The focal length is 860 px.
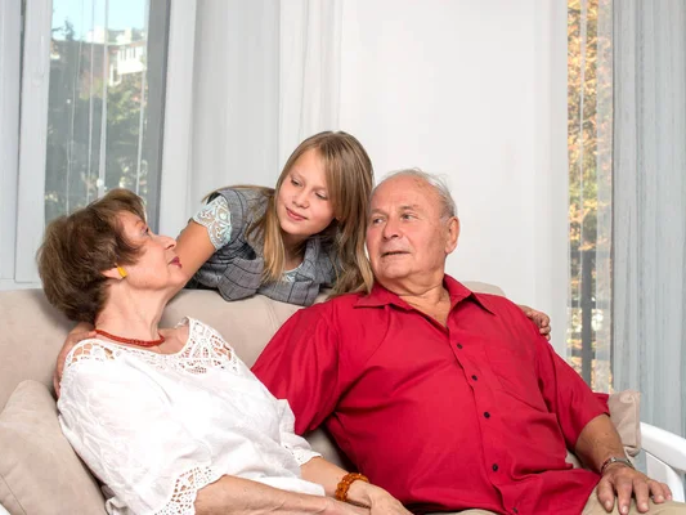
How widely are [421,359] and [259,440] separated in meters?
0.54

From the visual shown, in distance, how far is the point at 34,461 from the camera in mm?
1410

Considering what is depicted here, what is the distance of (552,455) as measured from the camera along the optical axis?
2087mm

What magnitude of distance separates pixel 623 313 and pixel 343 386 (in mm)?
1979

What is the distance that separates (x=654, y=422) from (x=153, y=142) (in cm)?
234

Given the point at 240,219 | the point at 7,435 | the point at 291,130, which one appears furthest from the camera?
the point at 291,130

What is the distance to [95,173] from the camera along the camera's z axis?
112 inches

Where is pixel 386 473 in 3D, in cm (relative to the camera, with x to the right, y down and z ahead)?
(10, 50, 199)

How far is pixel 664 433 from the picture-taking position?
2.19 meters

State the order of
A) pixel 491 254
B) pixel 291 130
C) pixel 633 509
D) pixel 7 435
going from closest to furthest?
pixel 7 435, pixel 633 509, pixel 291 130, pixel 491 254

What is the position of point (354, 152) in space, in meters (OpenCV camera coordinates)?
(0.03, -0.29, 2.38)

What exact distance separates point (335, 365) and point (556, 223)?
6.93 ft

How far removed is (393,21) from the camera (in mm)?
3791

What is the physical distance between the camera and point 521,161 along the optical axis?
4070mm

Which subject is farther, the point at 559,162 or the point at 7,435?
the point at 559,162

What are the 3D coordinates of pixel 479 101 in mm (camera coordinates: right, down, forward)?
(633, -726, 3998)

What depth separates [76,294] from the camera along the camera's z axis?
174 cm

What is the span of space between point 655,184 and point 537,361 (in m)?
1.61

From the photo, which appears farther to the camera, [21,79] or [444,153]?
[444,153]

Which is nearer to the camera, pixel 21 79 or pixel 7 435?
pixel 7 435

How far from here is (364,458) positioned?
204 centimetres

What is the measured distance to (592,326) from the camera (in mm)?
3812

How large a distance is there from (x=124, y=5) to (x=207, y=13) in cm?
35
